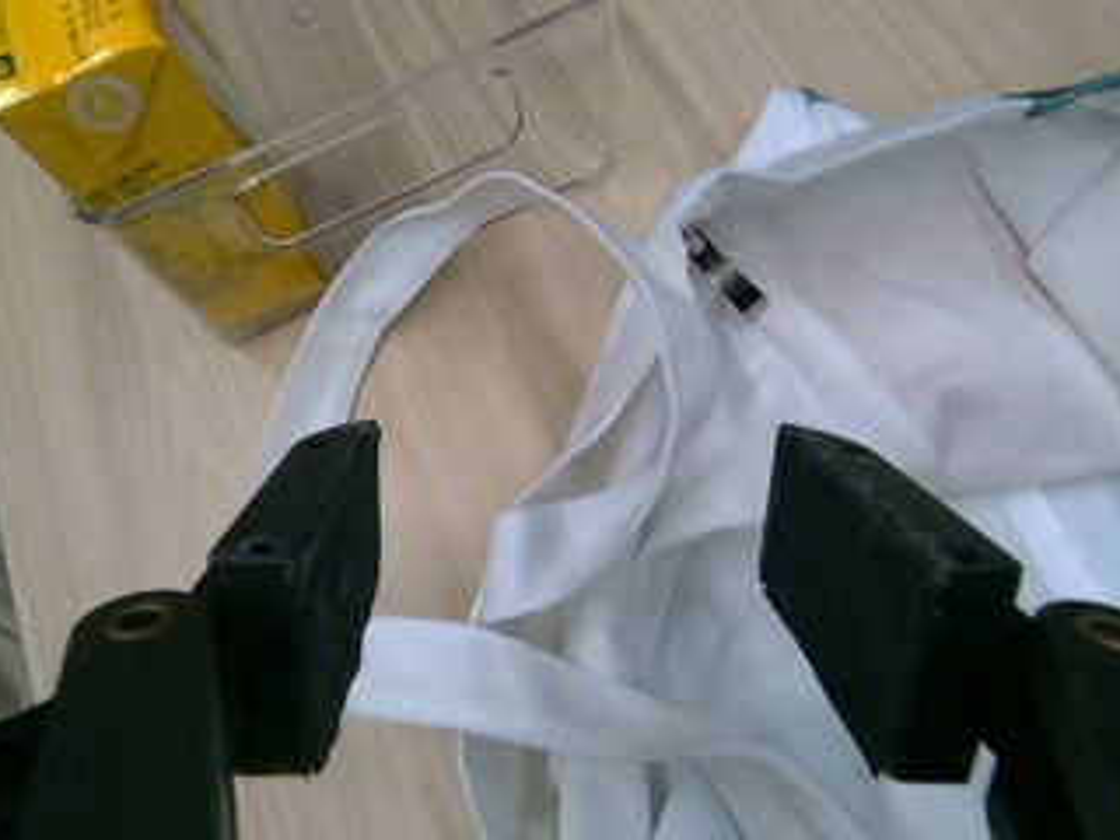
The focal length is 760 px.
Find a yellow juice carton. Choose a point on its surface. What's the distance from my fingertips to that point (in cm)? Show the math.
Where the fingertips would meet: at (559, 478), depth ≈ 11.2 cm
Yellow juice carton: at (96, 96), depth ≈ 16.1 cm
Ahead = object depth − fingertip depth = 16.1 − 11.2 = 4.9 cm
Right of the fingertips ≈ -9.5 cm
Down from the fingertips ≈ -7.8 cm
Straight-line distance = √(ahead² + right² + down²) = √(4.9² + (-9.5)² + (-7.8)²) = 13.2 cm
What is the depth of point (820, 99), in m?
0.230
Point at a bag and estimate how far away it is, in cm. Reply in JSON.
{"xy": [988, 250], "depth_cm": 22.2}
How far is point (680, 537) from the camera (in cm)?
18.5
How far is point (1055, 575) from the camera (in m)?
0.207
